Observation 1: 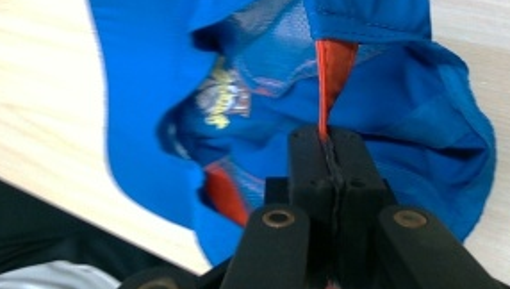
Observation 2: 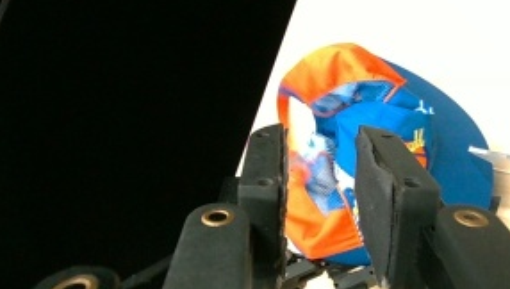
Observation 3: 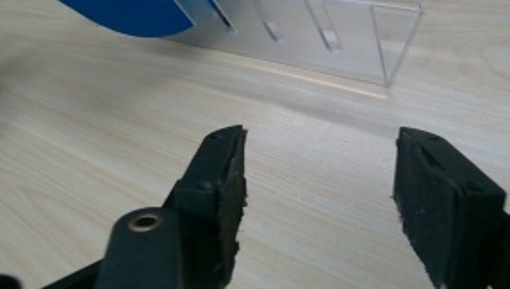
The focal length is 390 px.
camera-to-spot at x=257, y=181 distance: 234 millimeters
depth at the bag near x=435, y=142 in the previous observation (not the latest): 247 millimeters
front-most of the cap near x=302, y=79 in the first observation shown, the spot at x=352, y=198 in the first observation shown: The spot at x=352, y=198 in the first observation shown
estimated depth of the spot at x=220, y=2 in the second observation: 1174 millimeters
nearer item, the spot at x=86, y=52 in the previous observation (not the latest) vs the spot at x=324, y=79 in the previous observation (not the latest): The spot at x=324, y=79 in the previous observation (not the latest)
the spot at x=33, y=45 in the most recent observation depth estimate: 413 millimeters
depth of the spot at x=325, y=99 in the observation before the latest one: 316 millimeters
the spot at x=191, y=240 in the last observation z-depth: 76 millimeters
